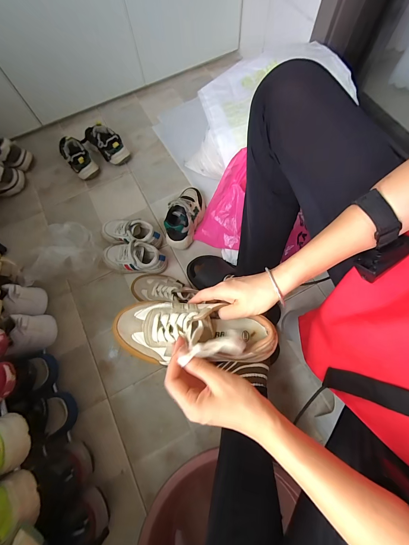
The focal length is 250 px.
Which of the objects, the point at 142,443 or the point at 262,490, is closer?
the point at 262,490

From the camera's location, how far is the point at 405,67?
73.7cm

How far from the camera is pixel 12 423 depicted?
39.2 cm

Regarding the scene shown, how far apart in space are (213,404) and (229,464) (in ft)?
0.726

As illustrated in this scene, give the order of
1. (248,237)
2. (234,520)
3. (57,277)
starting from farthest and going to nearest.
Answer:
(57,277)
(248,237)
(234,520)

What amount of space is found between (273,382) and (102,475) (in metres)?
0.411

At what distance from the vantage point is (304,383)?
0.574 m

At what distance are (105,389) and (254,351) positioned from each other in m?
0.463

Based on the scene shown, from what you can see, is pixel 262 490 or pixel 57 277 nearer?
pixel 262 490

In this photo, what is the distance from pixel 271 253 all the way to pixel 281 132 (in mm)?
201

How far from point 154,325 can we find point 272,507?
29.6 cm

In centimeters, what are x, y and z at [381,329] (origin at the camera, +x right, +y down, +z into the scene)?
(21.5, 6.9, 30.0)

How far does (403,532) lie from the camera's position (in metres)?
0.180

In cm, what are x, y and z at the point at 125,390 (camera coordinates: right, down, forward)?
(-18.8, 28.2, 59.1)

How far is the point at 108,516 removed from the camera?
48.3 centimetres

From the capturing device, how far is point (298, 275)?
11.56 inches

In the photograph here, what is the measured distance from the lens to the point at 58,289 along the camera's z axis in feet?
2.238

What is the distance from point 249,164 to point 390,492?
0.428 meters

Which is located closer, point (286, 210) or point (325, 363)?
point (325, 363)

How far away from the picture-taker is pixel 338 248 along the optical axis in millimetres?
287

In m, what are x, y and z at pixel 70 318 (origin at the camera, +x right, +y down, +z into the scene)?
(-0.356, 0.122, 0.660)

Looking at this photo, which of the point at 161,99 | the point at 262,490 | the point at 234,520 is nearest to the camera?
the point at 234,520

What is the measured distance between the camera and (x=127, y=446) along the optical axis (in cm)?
55.8
